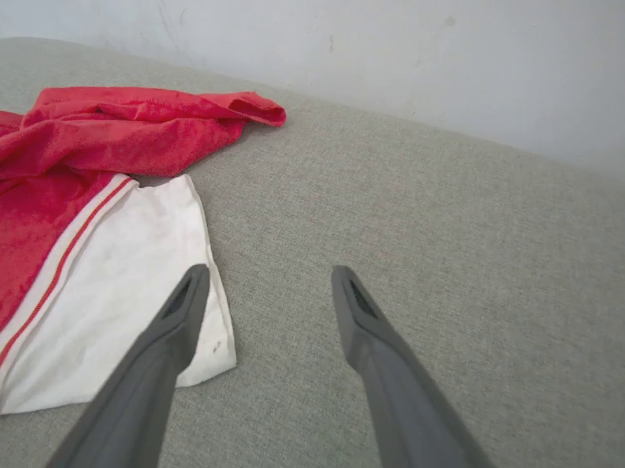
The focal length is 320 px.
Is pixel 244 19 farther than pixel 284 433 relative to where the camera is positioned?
Yes

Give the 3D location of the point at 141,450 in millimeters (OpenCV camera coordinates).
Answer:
(-31, 40, 55)

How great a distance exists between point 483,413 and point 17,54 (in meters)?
0.599

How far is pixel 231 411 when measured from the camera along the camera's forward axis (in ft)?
0.497

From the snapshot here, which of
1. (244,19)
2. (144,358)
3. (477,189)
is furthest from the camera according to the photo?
(244,19)

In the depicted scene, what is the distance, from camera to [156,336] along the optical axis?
0.073 metres

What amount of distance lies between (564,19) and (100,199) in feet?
1.375

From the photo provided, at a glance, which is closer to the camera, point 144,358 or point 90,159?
point 144,358

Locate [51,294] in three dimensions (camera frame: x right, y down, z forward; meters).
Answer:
(-0.154, 0.036, 0.169)

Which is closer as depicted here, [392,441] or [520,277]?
[392,441]

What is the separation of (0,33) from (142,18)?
0.484 metres

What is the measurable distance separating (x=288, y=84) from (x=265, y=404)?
0.430 meters

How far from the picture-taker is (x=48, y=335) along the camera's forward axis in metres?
0.158

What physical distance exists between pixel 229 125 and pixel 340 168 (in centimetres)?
9.8

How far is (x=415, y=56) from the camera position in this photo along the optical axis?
376mm

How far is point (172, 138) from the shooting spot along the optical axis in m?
0.227

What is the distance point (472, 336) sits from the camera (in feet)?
0.603

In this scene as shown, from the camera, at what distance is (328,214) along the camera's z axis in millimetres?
223

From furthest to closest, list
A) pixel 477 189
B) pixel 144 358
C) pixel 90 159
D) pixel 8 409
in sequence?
pixel 477 189, pixel 90 159, pixel 8 409, pixel 144 358

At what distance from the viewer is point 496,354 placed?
0.180 m

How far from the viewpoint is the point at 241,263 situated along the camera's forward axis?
19.4 cm

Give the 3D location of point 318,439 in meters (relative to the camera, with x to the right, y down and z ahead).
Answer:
(0.002, 0.096, 0.150)

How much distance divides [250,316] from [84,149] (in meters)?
0.164
